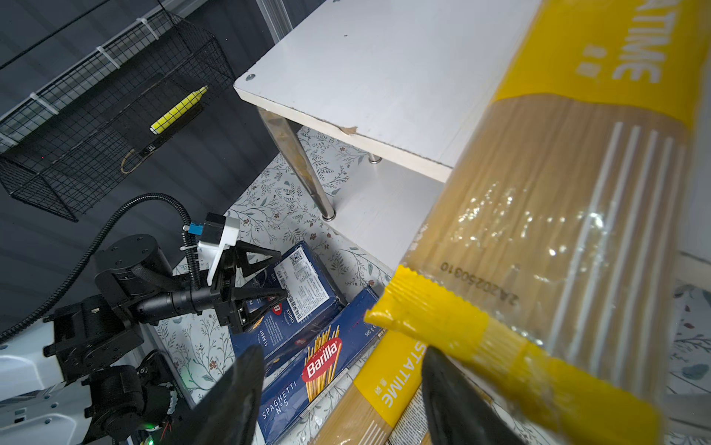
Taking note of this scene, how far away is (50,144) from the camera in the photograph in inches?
17.45

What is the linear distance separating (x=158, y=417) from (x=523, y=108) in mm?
659

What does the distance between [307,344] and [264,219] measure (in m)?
0.33

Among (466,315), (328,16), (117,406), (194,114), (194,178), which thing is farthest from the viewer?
(194,178)

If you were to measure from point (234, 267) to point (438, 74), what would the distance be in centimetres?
36.8

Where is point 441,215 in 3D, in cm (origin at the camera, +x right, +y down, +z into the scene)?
(4.4, -0.1, 10.9)

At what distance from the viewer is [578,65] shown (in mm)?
121

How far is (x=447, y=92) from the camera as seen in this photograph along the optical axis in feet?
0.60

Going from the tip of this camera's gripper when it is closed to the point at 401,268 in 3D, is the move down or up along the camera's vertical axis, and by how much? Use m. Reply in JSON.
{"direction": "up", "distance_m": 0.030}

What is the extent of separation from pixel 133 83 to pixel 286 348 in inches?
22.08

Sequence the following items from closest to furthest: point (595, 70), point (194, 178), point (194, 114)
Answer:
point (595, 70) → point (194, 114) → point (194, 178)

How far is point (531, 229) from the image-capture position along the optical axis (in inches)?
3.67

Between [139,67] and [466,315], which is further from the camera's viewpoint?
[139,67]

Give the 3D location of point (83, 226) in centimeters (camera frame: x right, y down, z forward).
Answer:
(-55.7, 1.9, 53.6)

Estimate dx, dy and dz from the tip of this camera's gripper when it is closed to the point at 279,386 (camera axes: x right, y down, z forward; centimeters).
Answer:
(-10.3, 21.1, 31.5)

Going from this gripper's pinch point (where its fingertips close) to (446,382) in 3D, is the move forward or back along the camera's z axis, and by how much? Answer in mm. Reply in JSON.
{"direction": "back", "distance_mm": 19}

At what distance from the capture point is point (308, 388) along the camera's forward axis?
394 millimetres

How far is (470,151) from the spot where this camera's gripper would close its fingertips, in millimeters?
106

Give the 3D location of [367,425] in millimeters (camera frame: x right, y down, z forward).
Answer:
(37, 280, 356)

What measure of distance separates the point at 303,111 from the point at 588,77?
18.8 cm

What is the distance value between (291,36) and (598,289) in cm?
36.6

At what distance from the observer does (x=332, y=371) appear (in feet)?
1.31

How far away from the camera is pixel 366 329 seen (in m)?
0.41

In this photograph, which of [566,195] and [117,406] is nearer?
[566,195]

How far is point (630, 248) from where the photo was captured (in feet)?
0.27

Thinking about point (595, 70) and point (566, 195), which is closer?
point (566, 195)

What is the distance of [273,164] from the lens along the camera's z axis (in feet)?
2.47
